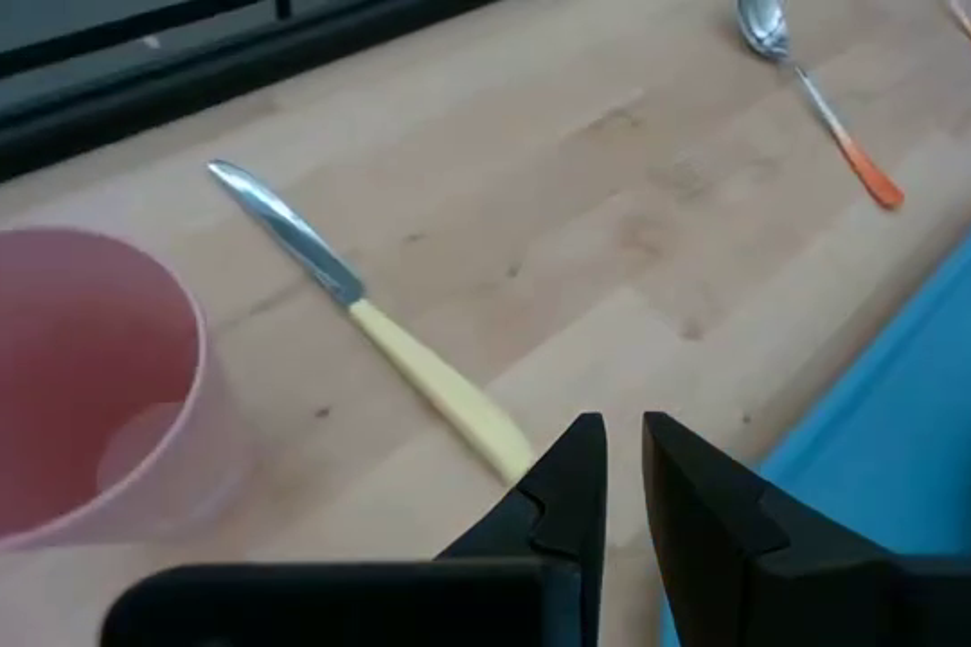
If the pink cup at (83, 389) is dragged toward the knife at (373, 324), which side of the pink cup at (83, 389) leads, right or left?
right
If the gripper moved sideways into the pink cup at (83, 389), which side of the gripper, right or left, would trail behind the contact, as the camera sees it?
right
